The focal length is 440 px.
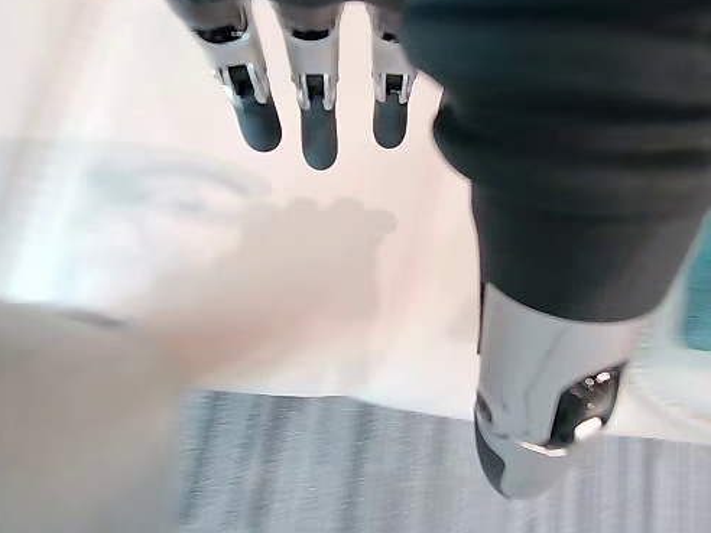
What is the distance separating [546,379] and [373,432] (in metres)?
0.60

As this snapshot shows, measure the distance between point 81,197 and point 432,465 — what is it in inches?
24.40

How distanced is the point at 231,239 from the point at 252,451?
0.44m

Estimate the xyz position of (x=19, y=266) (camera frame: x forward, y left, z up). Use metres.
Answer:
(0.173, 0.127, 0.000)

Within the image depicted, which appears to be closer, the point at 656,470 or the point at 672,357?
the point at 672,357

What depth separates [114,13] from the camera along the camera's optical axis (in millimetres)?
183

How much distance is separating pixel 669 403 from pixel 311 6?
0.34 m

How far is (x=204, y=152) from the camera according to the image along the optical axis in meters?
0.19

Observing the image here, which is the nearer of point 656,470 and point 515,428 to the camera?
point 515,428

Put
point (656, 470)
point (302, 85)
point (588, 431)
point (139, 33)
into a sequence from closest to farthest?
point (588, 431) < point (302, 85) < point (139, 33) < point (656, 470)

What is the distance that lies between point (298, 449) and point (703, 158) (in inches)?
23.75

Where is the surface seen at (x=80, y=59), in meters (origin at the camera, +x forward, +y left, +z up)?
(0.177, 0.110, 0.083)

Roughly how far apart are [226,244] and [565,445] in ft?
0.52

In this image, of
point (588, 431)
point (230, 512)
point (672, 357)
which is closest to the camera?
point (588, 431)

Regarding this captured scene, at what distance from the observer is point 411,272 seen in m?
0.23

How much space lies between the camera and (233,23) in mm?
109

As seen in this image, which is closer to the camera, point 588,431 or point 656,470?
point 588,431

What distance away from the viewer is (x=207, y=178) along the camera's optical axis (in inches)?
7.63

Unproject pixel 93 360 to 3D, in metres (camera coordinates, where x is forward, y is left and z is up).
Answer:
(0.148, 0.085, -0.030)

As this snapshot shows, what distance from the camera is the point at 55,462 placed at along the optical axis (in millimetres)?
106

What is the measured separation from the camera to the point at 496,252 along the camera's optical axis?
61 mm

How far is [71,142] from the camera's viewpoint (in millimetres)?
175

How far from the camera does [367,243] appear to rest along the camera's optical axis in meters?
0.22
